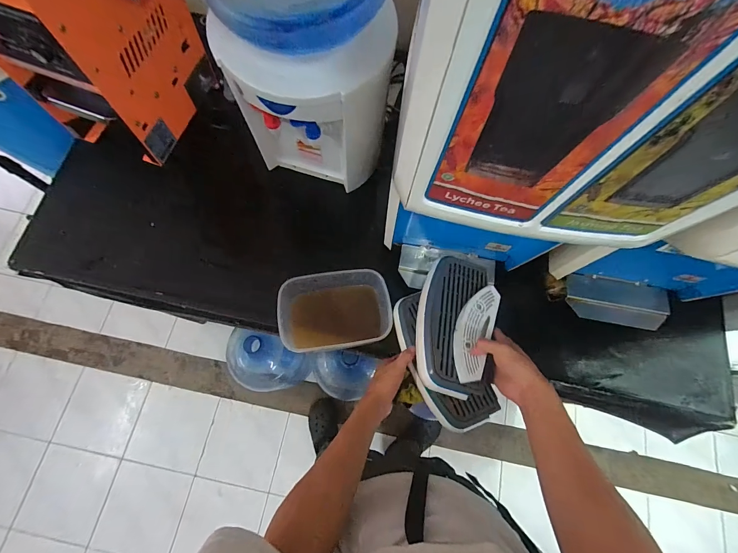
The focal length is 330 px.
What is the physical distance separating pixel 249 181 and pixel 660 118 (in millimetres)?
902

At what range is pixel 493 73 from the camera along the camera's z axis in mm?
198

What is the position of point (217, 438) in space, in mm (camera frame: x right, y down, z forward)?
(-626, 670, 1342)

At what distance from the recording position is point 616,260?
2.115ft

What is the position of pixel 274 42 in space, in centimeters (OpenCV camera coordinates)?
(-12.1, -30.0, 41.5)

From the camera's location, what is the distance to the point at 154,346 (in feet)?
4.71

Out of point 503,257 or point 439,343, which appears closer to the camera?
point 439,343

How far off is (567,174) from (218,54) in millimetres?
511

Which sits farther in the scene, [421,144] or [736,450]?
[736,450]

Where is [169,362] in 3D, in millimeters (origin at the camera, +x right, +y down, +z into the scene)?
(-872, 376, 1420)

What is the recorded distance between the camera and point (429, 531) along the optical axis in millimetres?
388

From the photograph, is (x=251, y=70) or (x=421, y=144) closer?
(x=421, y=144)

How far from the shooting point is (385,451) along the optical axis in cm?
130.9

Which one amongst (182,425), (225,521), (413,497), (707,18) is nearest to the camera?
(707,18)

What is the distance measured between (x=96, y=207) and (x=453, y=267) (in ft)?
2.58

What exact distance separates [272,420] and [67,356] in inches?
36.59

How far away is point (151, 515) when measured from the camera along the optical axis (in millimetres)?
1381

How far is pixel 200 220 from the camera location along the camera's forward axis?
0.83 meters

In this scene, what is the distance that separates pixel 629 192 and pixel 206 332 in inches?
60.00

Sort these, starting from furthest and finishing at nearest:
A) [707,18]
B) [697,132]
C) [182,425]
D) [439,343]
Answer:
[182,425], [439,343], [697,132], [707,18]

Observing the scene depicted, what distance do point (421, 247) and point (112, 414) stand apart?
149.8 centimetres

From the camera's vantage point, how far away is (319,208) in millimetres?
1017

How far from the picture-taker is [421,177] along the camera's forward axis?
0.31m
